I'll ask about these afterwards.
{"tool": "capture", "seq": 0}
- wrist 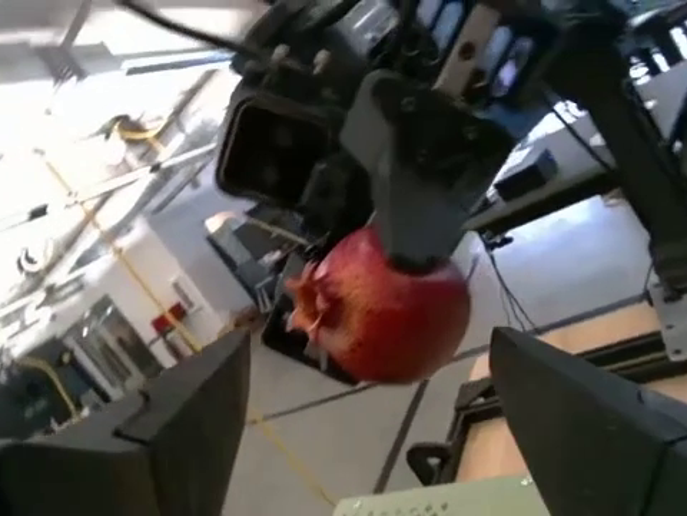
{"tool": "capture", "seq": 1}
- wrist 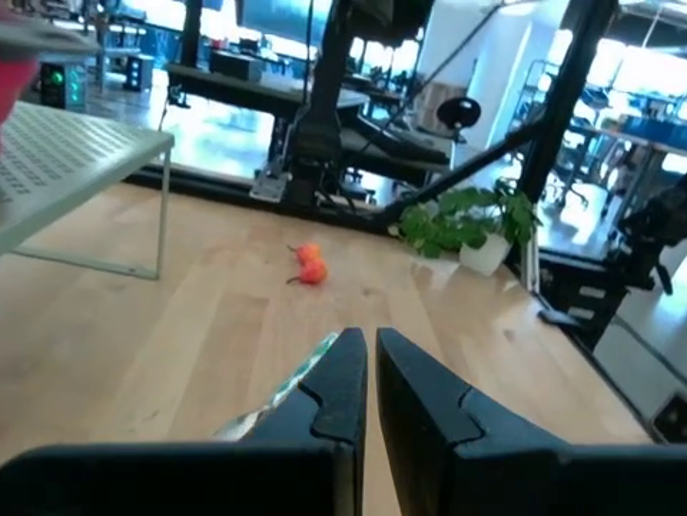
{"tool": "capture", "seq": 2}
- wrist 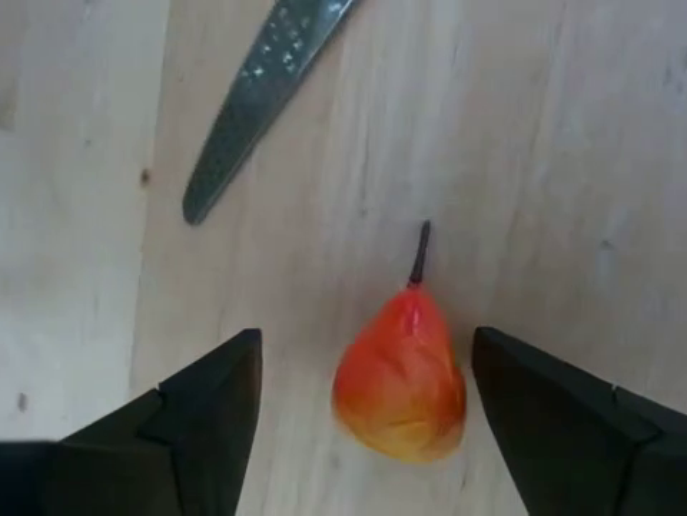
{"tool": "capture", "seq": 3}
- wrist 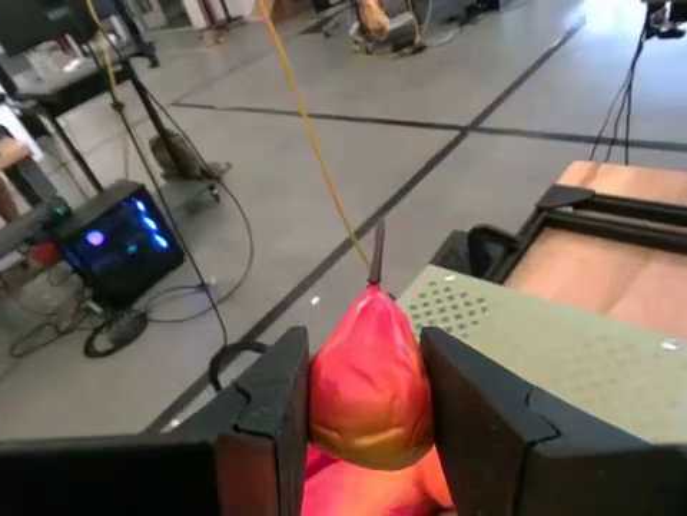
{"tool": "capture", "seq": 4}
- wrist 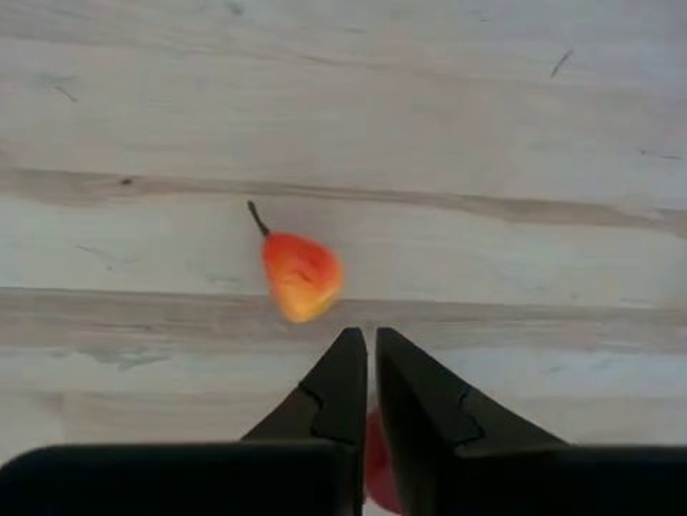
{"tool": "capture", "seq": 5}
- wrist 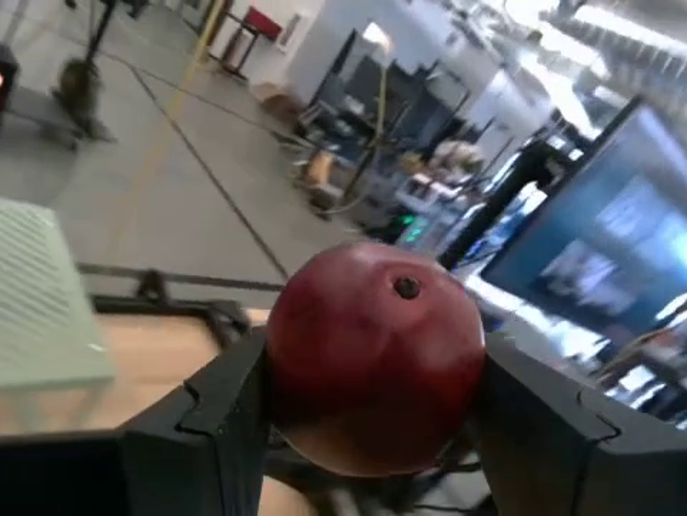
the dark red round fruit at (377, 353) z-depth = 7.8 cm
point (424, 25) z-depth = 432.9 cm
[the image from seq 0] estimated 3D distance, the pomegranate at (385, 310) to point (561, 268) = 300.4 cm
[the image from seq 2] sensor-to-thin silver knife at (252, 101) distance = 11.0 cm
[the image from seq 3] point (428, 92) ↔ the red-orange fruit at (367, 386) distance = 359.1 cm
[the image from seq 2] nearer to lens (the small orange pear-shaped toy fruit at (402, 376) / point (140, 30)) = the small orange pear-shaped toy fruit at (402, 376)
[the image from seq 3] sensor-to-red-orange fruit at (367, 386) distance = 9.0 cm
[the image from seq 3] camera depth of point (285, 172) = 307.2 cm
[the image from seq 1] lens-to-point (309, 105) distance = 70.4 cm
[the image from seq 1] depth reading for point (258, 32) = 116.1 cm
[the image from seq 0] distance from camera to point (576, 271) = 269.3 cm
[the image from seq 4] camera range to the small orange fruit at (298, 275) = 17.6 cm
